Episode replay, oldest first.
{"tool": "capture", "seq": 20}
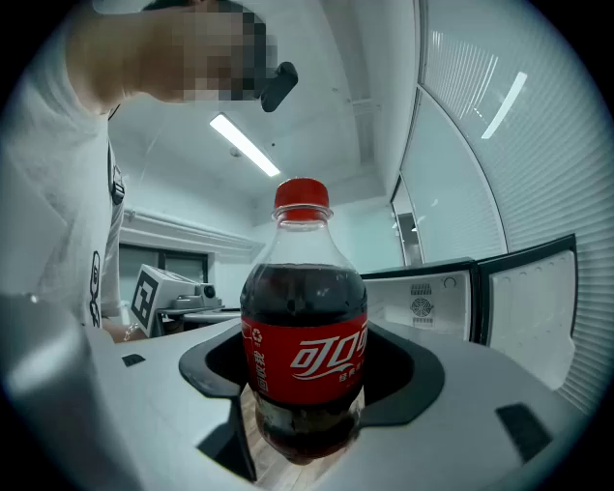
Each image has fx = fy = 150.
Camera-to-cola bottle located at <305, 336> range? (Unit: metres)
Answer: 0.06 meters
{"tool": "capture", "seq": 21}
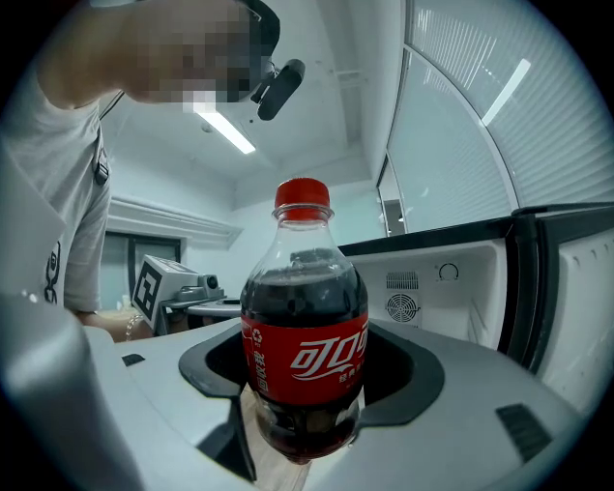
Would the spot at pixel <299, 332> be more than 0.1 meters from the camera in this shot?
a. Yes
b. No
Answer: b
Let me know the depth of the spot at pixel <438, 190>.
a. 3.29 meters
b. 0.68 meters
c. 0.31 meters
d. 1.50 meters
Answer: b
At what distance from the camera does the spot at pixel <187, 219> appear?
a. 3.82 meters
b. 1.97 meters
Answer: b
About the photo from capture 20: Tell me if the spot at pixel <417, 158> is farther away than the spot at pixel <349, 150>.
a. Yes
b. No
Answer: b
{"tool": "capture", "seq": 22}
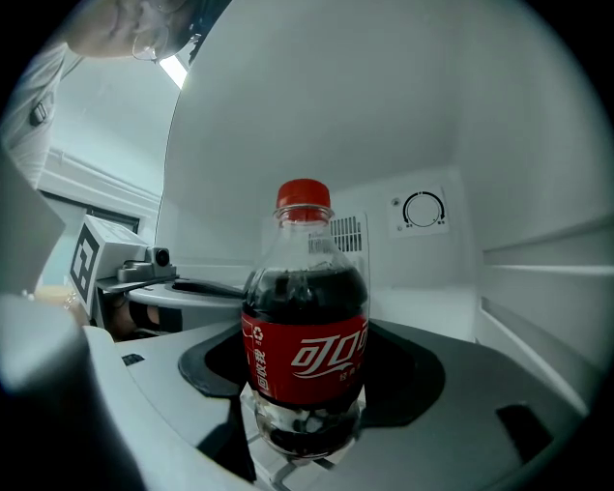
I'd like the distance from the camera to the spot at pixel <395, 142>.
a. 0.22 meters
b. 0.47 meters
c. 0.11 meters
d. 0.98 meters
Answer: c
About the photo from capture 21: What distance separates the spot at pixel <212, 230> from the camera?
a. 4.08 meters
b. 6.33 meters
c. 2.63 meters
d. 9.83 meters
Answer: c
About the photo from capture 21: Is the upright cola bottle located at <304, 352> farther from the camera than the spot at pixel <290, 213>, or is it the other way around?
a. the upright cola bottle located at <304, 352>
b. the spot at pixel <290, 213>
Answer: b
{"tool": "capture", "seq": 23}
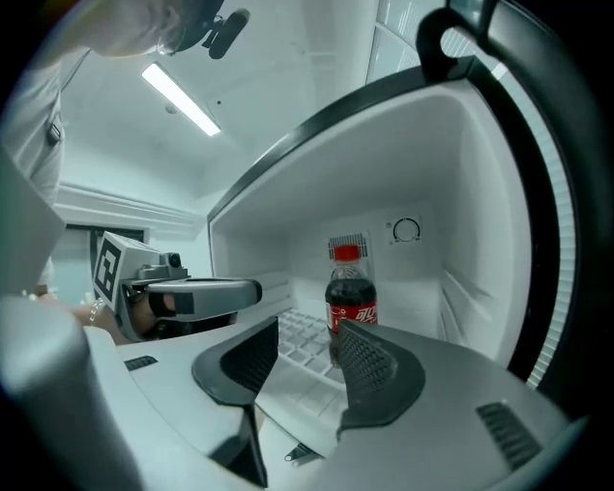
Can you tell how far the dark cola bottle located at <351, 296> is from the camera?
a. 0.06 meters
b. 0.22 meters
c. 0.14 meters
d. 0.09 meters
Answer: c
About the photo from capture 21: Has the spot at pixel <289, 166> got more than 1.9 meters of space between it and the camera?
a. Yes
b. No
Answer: a
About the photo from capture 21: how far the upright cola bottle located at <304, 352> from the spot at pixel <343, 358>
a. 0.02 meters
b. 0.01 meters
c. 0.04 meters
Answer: a
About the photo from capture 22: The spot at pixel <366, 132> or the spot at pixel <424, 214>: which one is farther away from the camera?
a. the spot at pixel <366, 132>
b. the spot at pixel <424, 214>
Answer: b
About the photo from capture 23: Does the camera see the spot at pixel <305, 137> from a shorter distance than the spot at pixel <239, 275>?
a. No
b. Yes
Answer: b
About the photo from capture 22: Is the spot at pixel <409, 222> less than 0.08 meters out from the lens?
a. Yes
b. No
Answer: b
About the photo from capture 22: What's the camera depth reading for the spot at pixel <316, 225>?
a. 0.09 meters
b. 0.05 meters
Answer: a
